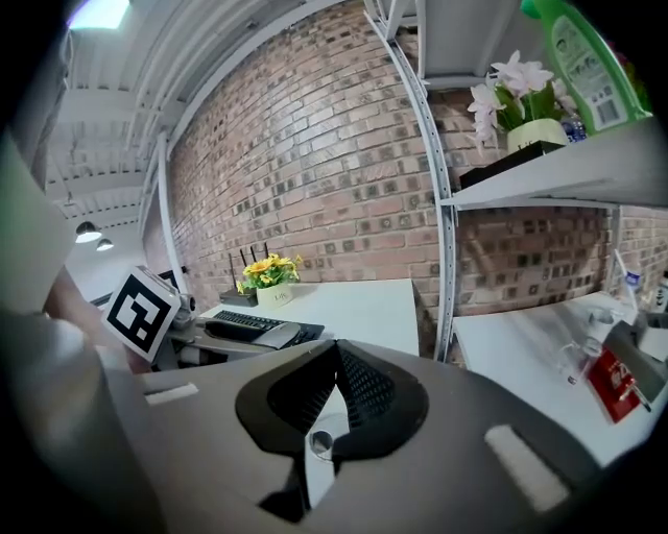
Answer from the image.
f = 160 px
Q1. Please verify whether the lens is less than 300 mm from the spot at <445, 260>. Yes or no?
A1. no

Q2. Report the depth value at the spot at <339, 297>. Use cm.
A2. about 50.5 cm

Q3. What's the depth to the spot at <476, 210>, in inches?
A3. about 15.4 in

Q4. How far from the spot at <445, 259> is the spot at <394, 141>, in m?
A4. about 0.421 m

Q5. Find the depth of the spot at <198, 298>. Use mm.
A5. about 1437 mm

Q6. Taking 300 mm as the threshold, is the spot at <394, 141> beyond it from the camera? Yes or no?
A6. yes

